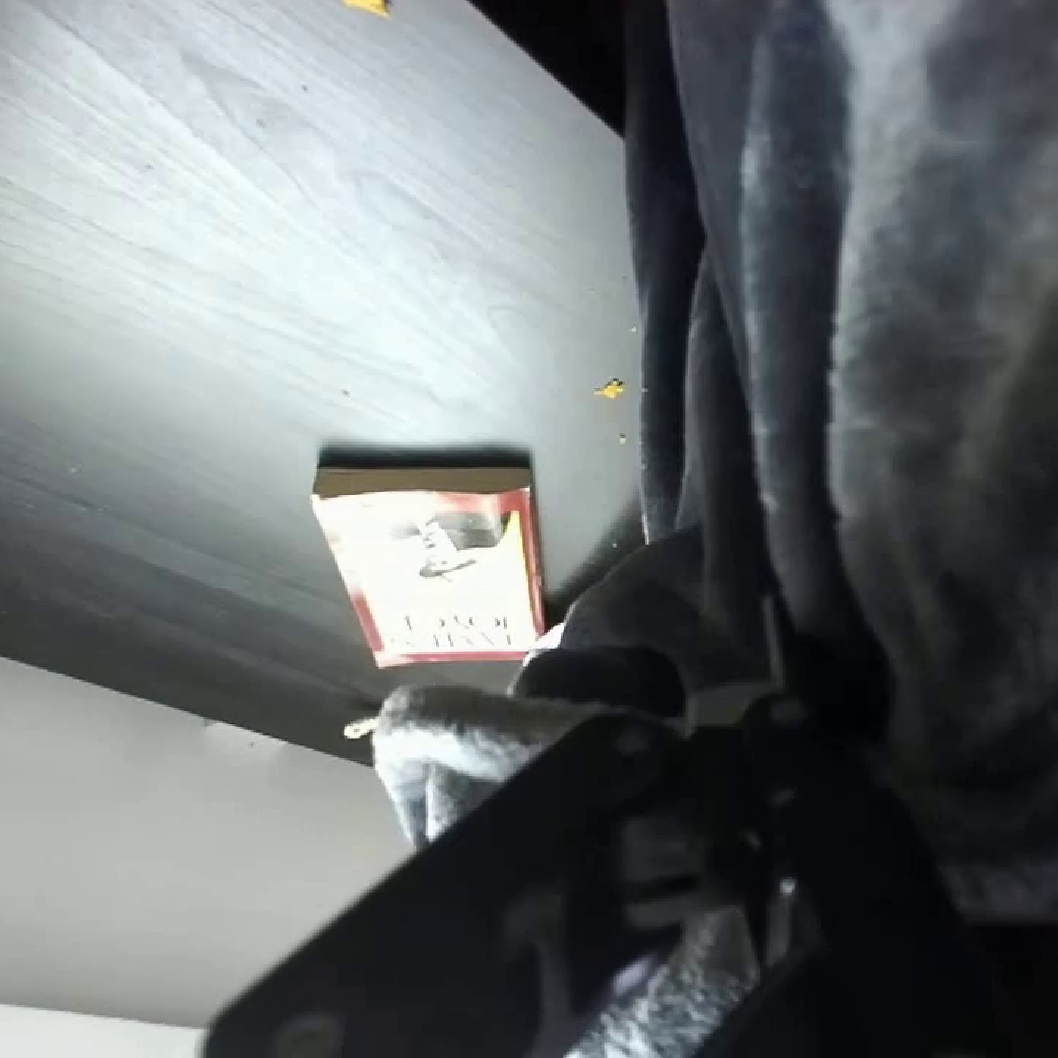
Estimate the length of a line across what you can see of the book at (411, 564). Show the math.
Physical span ≈ 10.5 cm
Edge pixels: (337, 568), (537, 558)
Apparent span = √((537 - 337)² + (568 - 558)²) = 200 px
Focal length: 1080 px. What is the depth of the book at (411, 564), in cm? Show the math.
Depth = focal length · physical span / apparent span = 1080 · 10.5 / 200 = 56.7 cm
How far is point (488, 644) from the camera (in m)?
0.63
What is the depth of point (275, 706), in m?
0.74
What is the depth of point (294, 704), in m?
0.74
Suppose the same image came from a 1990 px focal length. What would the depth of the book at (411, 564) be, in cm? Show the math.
Depth = focal length · physical span / apparent span = 1990 · 10.5 / 200 = 104.5 cm
